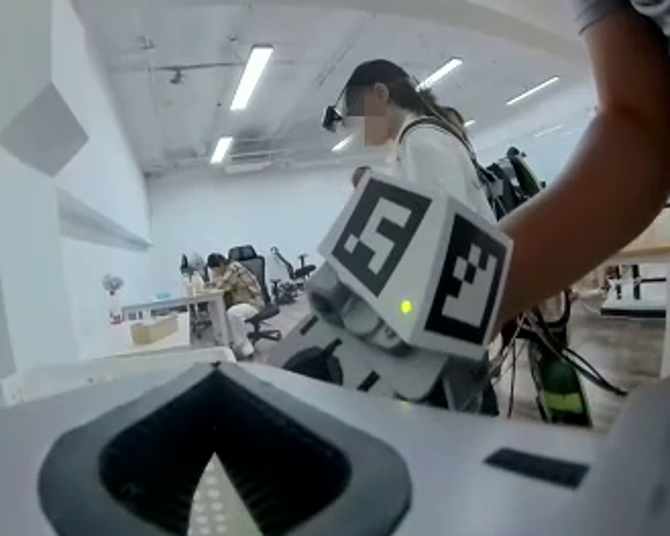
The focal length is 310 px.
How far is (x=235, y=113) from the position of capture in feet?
11.527

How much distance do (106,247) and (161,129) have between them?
215.7 cm

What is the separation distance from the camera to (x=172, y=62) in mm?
2189

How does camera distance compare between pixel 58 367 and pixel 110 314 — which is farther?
pixel 110 314

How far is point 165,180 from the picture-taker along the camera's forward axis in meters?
3.918

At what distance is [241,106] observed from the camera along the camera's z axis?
3199 mm

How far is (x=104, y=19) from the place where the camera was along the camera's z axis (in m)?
1.385

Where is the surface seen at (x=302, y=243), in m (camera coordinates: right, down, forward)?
(-0.502, -0.383, 4.960)

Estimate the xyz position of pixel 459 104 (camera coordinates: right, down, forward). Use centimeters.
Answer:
(217.8, -253.1, 485.3)

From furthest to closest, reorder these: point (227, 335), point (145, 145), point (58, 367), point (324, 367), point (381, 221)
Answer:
point (145, 145) → point (227, 335) → point (58, 367) → point (324, 367) → point (381, 221)

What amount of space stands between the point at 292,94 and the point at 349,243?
401.0 centimetres

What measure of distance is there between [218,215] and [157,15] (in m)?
2.981

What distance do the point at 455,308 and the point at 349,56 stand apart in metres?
3.674

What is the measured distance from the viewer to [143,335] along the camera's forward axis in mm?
1208

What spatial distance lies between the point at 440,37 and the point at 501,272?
3.990 meters

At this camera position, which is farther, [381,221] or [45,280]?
[45,280]

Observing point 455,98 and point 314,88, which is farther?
point 455,98

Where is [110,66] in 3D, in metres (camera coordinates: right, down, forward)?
(-1.859, -1.807, 1.863)

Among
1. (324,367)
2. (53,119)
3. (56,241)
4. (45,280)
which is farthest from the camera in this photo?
(56,241)

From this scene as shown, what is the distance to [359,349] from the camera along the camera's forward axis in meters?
0.176

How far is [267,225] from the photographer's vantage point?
15.362ft

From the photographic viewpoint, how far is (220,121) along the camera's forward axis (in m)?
3.604

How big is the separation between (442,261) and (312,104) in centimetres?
441.6
